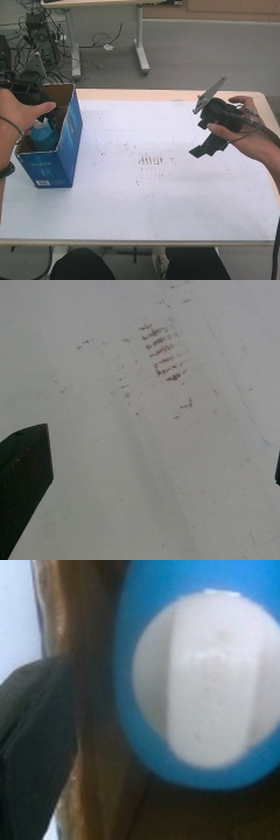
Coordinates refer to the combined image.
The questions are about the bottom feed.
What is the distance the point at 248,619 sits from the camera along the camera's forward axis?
91mm

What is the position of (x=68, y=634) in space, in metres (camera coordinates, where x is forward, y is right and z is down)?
(0.118, -0.018, -0.016)

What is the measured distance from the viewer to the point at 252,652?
0.090 m

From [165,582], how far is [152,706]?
0.032 meters

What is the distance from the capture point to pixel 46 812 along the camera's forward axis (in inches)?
3.36

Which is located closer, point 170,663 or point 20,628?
point 170,663

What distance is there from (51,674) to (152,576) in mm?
41

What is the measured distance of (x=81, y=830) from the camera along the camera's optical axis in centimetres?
12.1

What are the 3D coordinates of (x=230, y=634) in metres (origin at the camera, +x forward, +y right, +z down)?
(0.090, 0.018, -0.013)

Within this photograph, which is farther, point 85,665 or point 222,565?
point 85,665

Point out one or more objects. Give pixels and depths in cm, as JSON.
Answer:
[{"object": "blue bottle", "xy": [215, 580], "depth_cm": 10.7}, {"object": "white cap", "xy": [215, 680], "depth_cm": 9.1}]

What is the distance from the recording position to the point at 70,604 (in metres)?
0.128

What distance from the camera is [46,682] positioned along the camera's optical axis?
88 millimetres

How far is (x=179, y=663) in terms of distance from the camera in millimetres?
91

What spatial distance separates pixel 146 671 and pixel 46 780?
0.030 metres

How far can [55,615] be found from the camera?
12.8cm

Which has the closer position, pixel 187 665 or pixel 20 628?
pixel 187 665

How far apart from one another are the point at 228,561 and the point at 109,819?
3.60 inches
